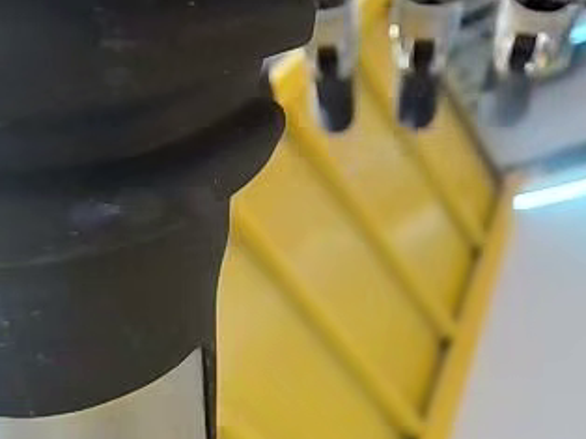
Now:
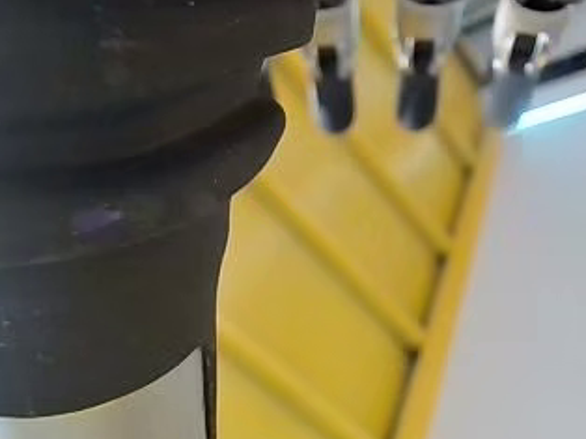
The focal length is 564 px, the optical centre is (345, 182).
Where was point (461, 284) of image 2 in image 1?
[463, 371]
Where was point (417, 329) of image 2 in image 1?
[415, 420]
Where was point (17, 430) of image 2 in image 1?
on the gripper
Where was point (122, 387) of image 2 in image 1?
on the gripper
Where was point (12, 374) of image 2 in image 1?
on the gripper
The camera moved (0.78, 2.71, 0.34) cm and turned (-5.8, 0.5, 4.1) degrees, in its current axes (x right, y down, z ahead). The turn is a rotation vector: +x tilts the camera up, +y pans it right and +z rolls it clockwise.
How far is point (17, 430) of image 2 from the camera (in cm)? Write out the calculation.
Match in image 1: it moves with the camera, so can't triangulate
Estimated depth ≈ 8.1 cm
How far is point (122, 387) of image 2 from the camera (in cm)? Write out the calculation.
Match in image 1: it moves with the camera, so can't triangulate
Estimated depth ≈ 8.3 cm
